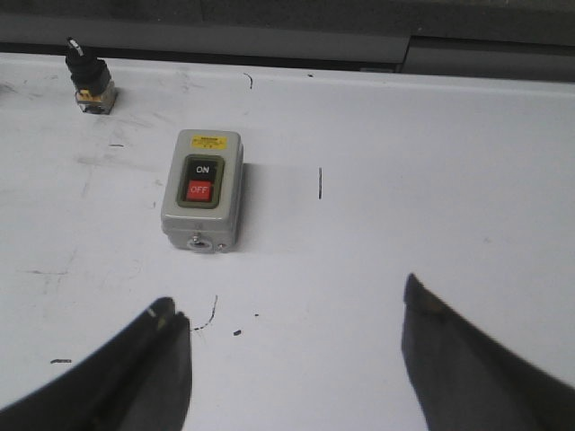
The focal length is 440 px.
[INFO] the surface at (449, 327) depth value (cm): 9.0
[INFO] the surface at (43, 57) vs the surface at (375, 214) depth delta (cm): 10.4
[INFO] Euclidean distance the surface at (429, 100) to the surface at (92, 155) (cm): 36.0
